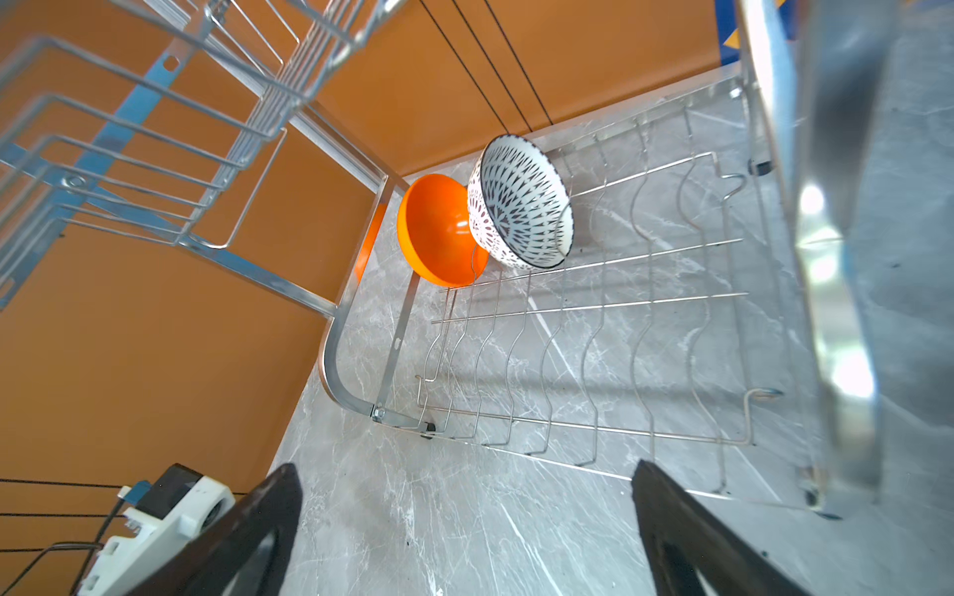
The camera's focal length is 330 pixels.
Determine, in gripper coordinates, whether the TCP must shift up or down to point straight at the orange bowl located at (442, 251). down
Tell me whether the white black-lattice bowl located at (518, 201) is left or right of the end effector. right
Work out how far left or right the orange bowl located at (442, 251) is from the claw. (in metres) left: 0.022m
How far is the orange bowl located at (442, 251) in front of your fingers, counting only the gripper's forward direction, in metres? 0.278m
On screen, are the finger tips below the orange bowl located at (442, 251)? yes
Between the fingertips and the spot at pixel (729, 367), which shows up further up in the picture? the spot at pixel (729, 367)
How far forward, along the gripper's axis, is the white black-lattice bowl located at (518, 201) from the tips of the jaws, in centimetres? 27.7cm
